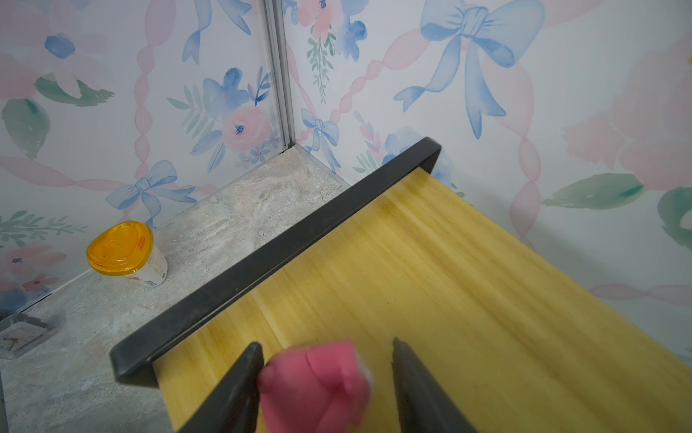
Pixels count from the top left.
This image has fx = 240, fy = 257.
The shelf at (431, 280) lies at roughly 13.6 cm from the camera.
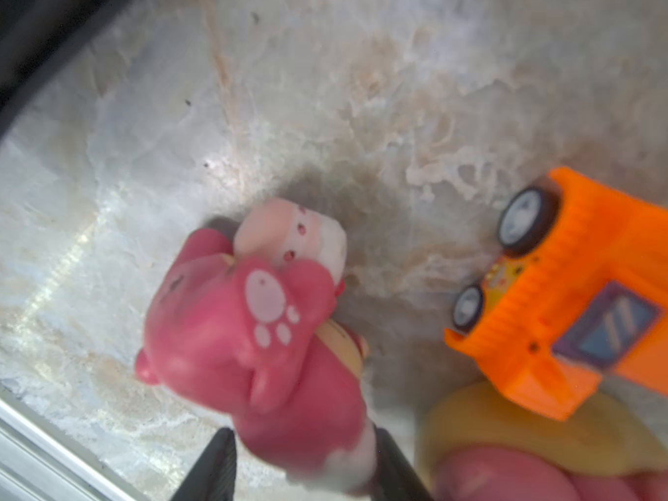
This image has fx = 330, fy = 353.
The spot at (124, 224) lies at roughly 8.5 cm from the camera.
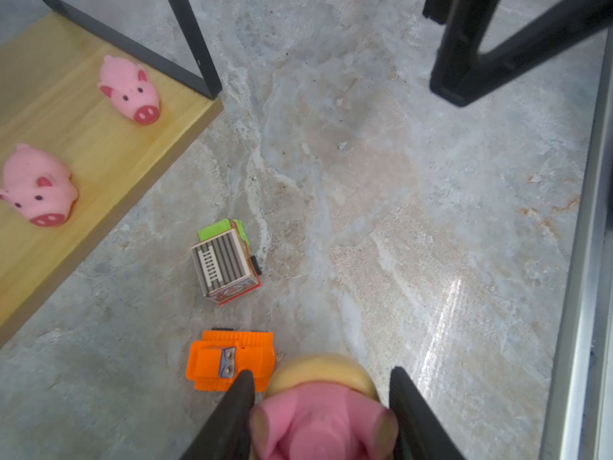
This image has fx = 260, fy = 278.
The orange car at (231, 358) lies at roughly 13.5 cm from the camera.
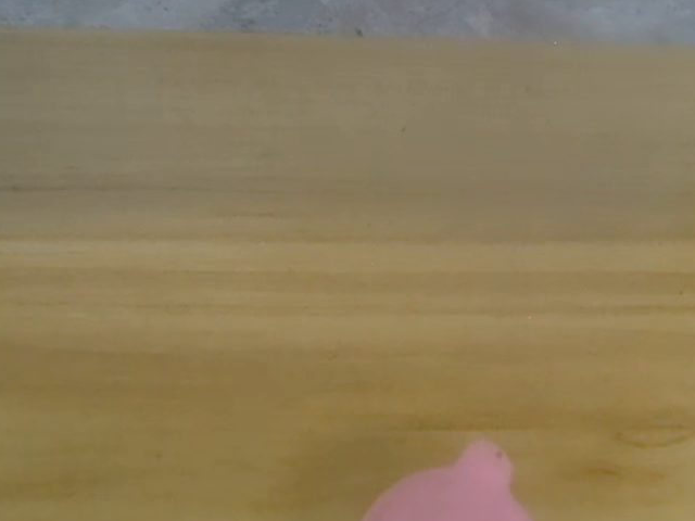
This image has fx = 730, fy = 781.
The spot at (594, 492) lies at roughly 12.1 cm from the camera.
